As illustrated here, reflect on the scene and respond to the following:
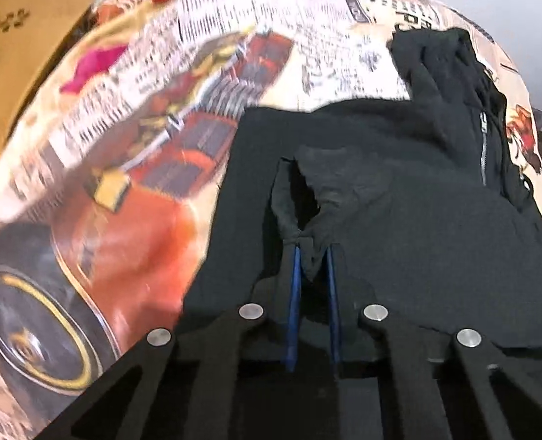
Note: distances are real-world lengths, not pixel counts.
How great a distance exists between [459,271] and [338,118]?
0.575 feet

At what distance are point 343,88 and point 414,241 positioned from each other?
0.206 metres

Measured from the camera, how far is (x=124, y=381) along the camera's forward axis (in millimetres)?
59

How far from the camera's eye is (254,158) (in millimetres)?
248

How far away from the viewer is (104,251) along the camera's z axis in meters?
0.183

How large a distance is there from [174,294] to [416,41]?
0.428 m

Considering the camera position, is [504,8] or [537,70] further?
[537,70]

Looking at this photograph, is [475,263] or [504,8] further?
[504,8]

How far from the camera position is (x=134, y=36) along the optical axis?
310mm

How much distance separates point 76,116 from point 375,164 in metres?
0.288

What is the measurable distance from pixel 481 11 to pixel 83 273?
1618mm

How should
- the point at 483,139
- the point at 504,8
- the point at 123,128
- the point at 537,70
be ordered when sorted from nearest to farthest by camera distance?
the point at 123,128, the point at 483,139, the point at 504,8, the point at 537,70

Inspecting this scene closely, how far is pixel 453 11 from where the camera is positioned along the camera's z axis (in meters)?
0.418

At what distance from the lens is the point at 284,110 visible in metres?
0.271

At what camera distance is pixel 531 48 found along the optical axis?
92.0 cm

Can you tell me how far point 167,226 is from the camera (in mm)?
211

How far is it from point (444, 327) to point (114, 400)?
0.716ft

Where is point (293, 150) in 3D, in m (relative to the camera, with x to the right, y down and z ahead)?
(0.019, -0.058, 0.246)

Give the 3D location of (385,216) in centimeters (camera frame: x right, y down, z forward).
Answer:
(8.5, -0.1, 21.4)

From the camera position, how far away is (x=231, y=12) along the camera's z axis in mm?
294

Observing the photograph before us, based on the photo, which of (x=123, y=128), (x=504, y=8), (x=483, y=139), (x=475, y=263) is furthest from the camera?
(x=504, y=8)

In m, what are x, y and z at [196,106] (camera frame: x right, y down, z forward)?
(-0.079, -0.112, 0.284)
